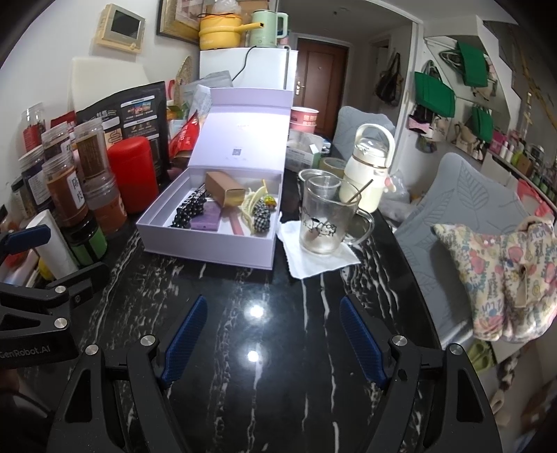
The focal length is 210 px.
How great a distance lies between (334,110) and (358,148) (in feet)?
12.26

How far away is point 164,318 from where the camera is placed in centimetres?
23.6

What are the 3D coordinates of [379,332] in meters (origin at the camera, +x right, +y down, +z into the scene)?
(0.046, 0.041, 0.078)

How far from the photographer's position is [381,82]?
62.05 inches

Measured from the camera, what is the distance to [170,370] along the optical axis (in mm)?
63

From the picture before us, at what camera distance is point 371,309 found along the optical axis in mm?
269

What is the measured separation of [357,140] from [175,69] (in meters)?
0.92

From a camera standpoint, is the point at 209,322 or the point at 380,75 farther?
the point at 380,75

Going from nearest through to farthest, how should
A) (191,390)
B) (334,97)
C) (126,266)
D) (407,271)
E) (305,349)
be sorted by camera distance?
(191,390) < (305,349) < (126,266) < (407,271) < (334,97)

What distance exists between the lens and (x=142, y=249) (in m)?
0.32

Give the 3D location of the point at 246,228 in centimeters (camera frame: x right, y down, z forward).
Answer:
(-4.7, -1.7, 37.8)

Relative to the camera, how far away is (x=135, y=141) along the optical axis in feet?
1.07

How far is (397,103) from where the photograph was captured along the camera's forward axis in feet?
4.96

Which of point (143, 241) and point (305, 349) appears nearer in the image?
point (305, 349)

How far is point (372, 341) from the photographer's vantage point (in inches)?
2.93

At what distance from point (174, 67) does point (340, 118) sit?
82.3 cm

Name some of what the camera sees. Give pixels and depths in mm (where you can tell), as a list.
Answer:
- open lilac box (208, 249): 301 mm
- white napkin (316, 258): 337 mm
- glass mug (321, 216)
- white bottle (367, 174): 380 mm
- gold carton (222, 190): 373 mm

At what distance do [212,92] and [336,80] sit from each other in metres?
3.62
